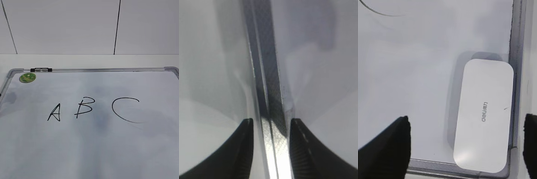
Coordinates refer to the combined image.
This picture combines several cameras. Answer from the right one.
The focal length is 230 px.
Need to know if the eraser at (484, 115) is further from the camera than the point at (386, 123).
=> No.
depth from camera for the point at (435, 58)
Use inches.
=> Its depth is about 12.3 inches.
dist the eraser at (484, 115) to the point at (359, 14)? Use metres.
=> It's about 0.234 metres.
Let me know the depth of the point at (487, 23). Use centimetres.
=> I'd say 30.9 centimetres.
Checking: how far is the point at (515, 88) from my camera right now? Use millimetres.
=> Depth: 288 millimetres.
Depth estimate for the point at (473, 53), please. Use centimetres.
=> About 30.5 centimetres.
